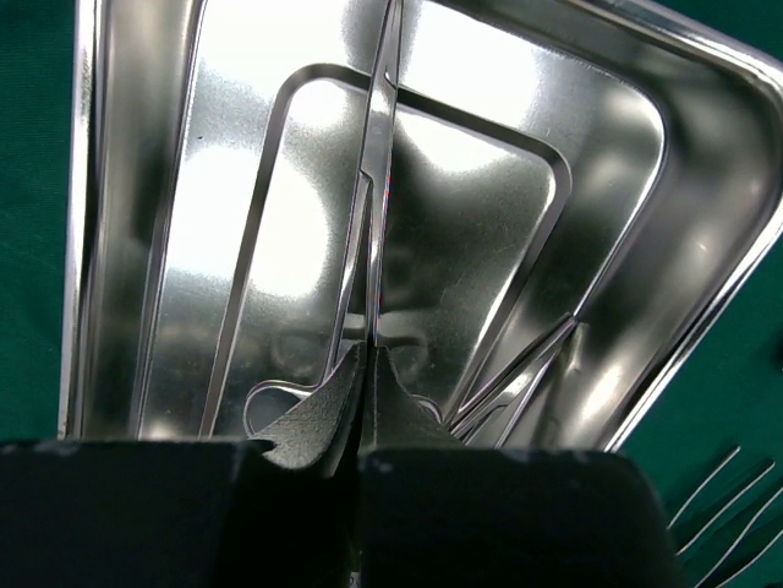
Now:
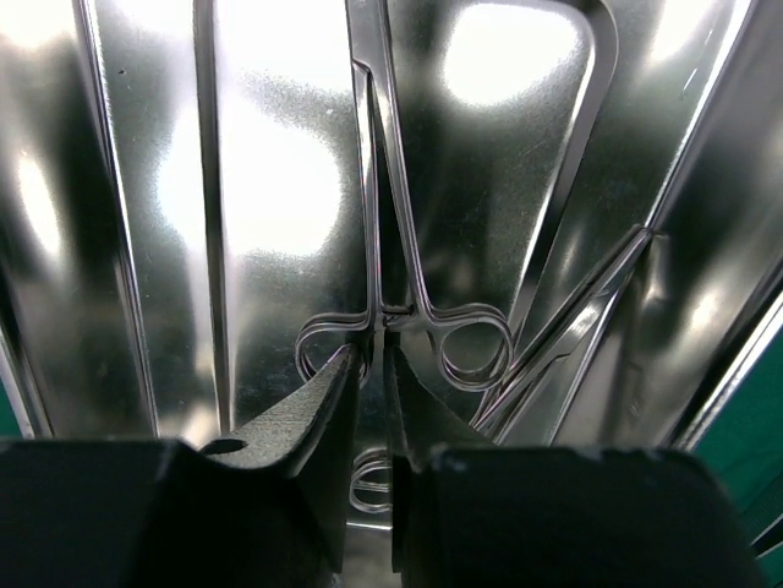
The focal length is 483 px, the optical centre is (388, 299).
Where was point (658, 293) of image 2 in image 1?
[577, 365]
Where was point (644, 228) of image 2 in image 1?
[572, 316]
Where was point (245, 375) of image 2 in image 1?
[235, 393]
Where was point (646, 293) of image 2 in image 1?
[569, 365]
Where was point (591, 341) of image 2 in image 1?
[524, 397]
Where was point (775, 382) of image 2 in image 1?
[651, 443]
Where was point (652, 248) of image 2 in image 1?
[577, 331]
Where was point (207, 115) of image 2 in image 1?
[261, 182]
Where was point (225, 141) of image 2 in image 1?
[271, 203]
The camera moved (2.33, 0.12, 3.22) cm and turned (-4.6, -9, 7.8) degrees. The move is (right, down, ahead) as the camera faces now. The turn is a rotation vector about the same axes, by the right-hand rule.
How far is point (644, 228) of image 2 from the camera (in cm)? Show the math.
In image 1: (572, 316)
Lens distortion: small
Corrected for the turn = (572, 316) rotated by (4.6, 9, -7.8) degrees = (664, 244)
Shift in x = 664 - 644 = 20 px
Pixels from centre = 664 - 388 = 276 px
Depth = (focal length * move right - pixels from centre * move ahead) / shift = (483 * 2.33 - 276 * 3.22) / 20 = (1125.39 - 888.72) / 20 = 236.67 / 20 = 11.8 cm
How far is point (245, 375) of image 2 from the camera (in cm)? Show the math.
In image 1: (235, 393)
Lens distortion: small
Corrected for the turn = (235, 393) rotated by (4.6, 9, -7.8) degrees = (327, 365)
Shift in x = 327 - 245 = 82 px
Pixels from centre = 327 - 388 = -61 px
Depth = (focal length * move right - pixels from centre * move ahead) / shift = (483 * 2.33 - (-61) * 3.22) / 82 = (1125.39 - (-196.42)) / 82 = 1321.81 / 82 = 16.1 cm
